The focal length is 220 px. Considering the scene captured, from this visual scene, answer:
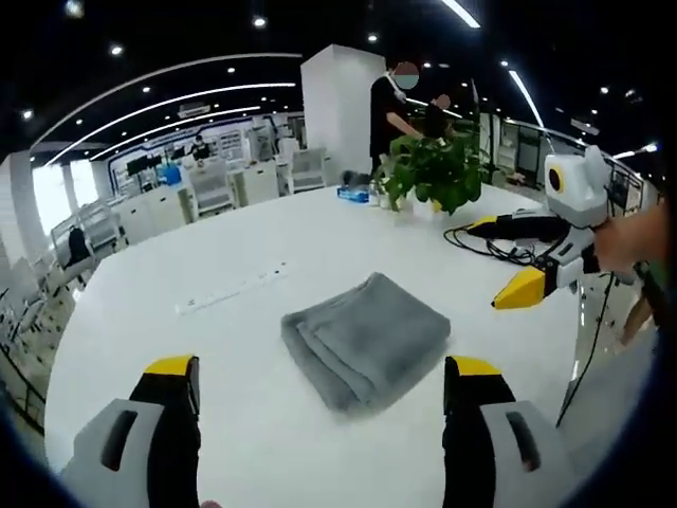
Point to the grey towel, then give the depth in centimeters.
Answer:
(365, 339), 28.0 centimeters

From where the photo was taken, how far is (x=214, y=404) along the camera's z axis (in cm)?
21.9

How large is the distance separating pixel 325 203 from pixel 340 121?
2.543m

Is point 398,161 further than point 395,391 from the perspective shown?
Yes

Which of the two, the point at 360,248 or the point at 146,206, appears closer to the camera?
the point at 360,248

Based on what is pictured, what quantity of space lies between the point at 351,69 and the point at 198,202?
2.851 m

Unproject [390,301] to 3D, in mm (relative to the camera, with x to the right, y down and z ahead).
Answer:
(91, 65, 331)

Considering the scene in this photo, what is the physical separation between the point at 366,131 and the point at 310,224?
2980 mm

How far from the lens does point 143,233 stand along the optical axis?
6.080 ft

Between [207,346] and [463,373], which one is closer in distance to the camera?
[463,373]

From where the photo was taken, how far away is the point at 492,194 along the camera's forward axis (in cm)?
111.4

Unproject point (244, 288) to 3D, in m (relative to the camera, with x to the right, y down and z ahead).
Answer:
(-0.179, 0.062, 0.440)

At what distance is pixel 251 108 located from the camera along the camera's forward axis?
193.18 inches

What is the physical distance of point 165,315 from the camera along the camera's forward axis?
1.182 feet

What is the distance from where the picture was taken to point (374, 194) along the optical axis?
2.731 feet

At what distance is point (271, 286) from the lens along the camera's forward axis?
446 mm

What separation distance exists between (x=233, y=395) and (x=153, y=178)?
6.131 m

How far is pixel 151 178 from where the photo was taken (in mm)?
4001
